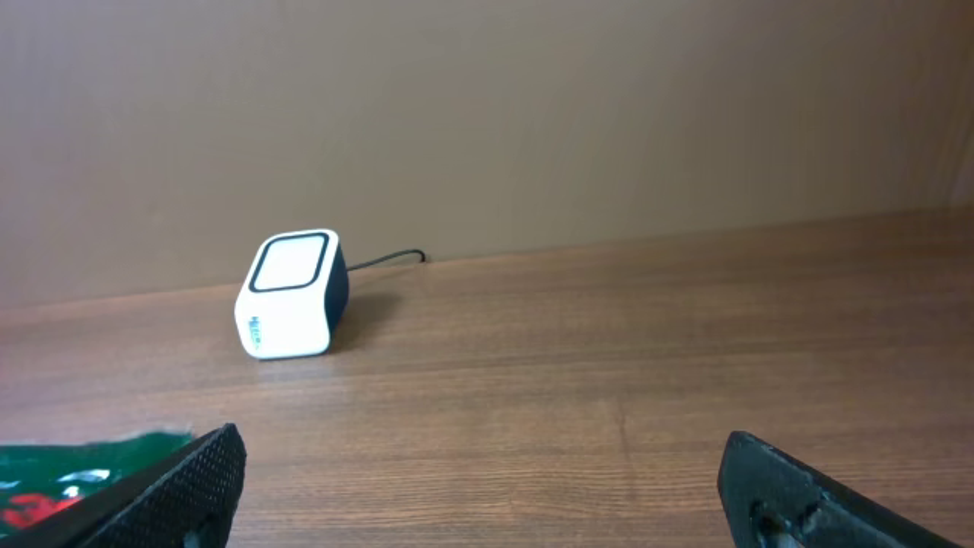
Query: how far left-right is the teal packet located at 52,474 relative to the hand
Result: Left 32.9 cm
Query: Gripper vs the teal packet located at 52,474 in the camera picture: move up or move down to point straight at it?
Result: Down
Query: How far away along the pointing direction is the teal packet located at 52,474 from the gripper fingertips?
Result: 20.1 cm
